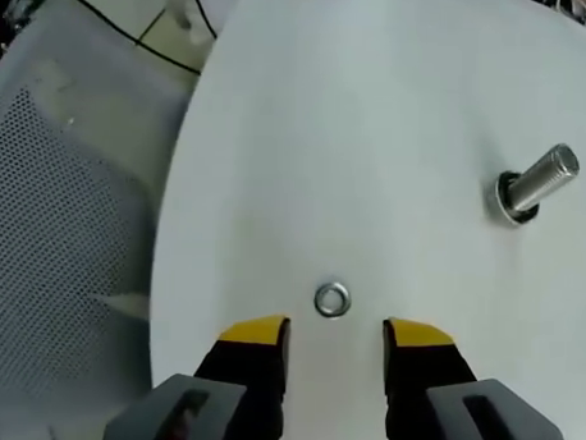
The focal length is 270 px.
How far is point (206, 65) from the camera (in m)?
0.205
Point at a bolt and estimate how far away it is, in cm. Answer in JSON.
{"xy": [532, 184], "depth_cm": 10.9}
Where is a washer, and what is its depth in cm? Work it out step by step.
Position in the image: (330, 299)
Opposite edges: (314, 299), (351, 299)
Span in the image = 351 - 314 = 37 px
True span ≈ 1.9 cm
Distance from the camera = focal length * true span / span in the image = 270 * 1.9 / 37 = 13.9 cm
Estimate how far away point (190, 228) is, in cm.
15.1
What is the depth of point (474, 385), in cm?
5.4
